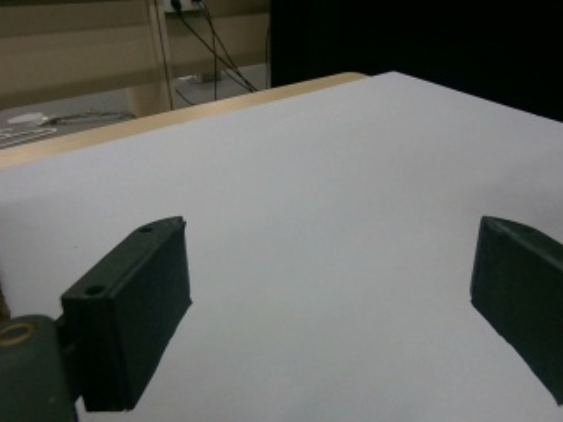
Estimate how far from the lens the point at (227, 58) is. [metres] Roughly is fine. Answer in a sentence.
Along the camera's viewing axis, the point at (227, 58) is 1.79 meters out.
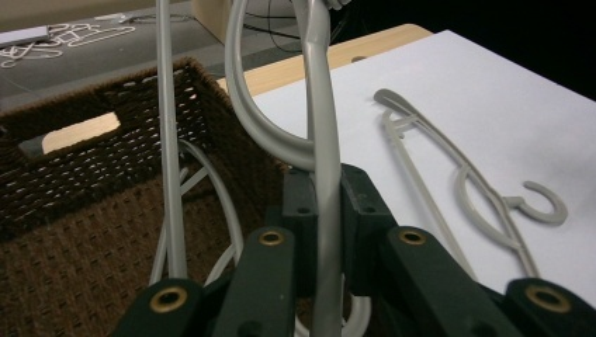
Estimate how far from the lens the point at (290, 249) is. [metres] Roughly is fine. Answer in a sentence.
Along the camera's viewing axis, the point at (290, 249) is 0.07 meters out.
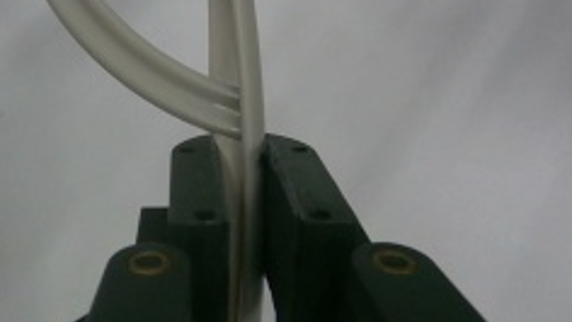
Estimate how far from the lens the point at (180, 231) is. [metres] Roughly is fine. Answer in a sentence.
Along the camera's viewing axis, the point at (180, 231) is 0.07 meters out.
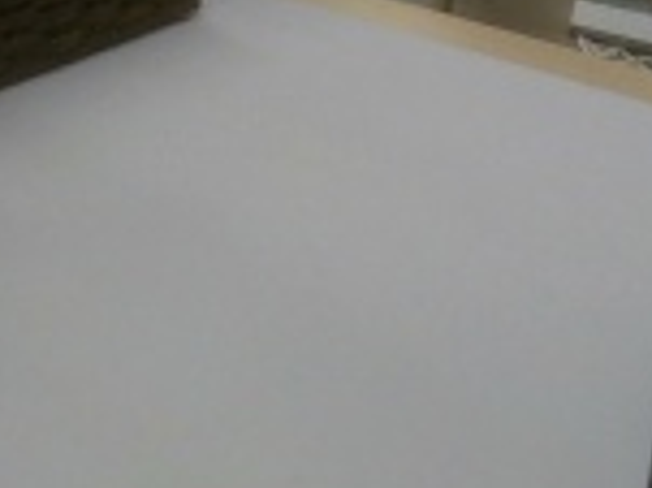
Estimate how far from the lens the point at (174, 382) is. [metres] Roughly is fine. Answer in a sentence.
Along the camera's viewing axis, the point at (174, 382) is 0.28 meters out.
